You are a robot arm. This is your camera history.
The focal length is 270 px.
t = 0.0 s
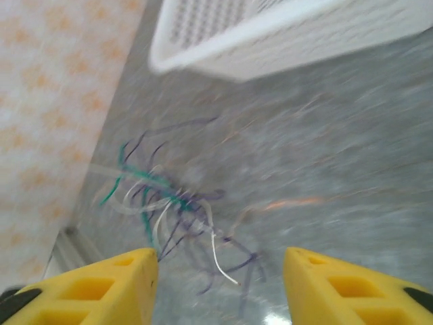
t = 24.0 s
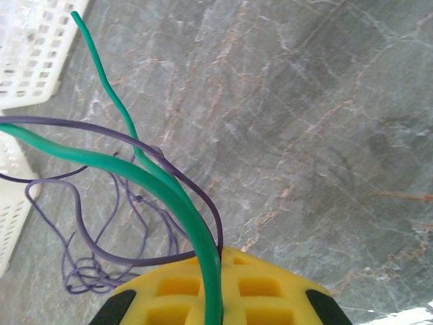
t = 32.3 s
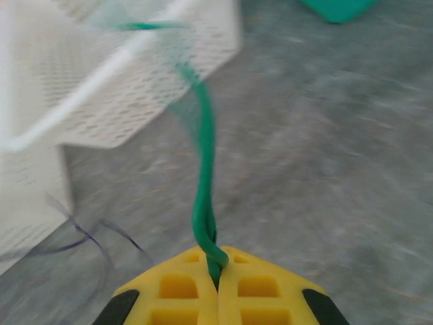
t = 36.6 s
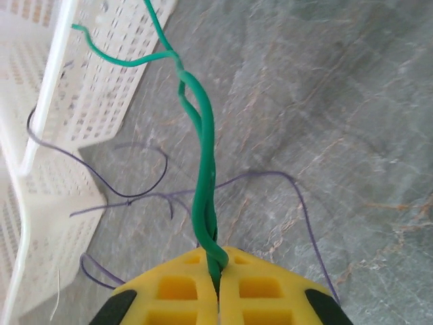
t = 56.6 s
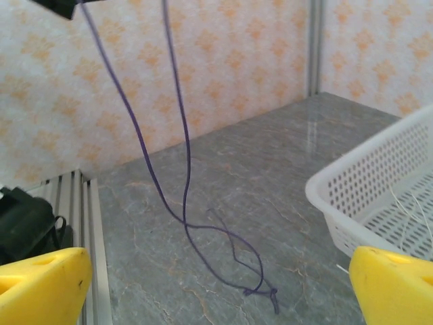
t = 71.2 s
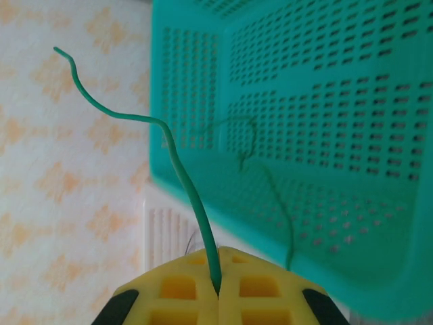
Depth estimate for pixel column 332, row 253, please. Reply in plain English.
From the viewpoint of this photo, pixel column 332, row 253 is 13.9 cm away.
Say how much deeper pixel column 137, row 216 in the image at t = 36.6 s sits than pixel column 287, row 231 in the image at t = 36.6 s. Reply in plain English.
The offset in depth of pixel column 137, row 216 in the image at t = 36.6 s relative to pixel column 287, row 231 in the image at t = 36.6 s is 12.3 cm.
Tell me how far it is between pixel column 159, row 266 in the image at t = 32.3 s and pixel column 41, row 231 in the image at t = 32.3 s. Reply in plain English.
Pixel column 159, row 266 in the image at t = 32.3 s and pixel column 41, row 231 in the image at t = 32.3 s sit about 28.4 cm from each other.
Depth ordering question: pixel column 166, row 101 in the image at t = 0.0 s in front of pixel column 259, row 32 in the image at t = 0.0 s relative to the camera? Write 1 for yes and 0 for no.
0
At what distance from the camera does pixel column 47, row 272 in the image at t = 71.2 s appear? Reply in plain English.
Pixel column 47, row 272 in the image at t = 71.2 s has a depth from the camera of 38.8 cm.
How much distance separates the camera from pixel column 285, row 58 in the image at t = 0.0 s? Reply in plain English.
The image puts pixel column 285, row 58 in the image at t = 0.0 s at a depth of 23.8 cm.
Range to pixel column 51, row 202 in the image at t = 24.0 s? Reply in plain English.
In camera coordinates, pixel column 51, row 202 in the image at t = 24.0 s has a depth of 27.8 cm.
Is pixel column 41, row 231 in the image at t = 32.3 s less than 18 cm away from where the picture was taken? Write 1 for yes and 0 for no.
0
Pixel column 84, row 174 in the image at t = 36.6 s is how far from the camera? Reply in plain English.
The image puts pixel column 84, row 174 in the image at t = 36.6 s at a depth of 36.5 cm.
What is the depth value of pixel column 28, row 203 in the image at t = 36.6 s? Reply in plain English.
The image puts pixel column 28, row 203 in the image at t = 36.6 s at a depth of 25.8 cm.
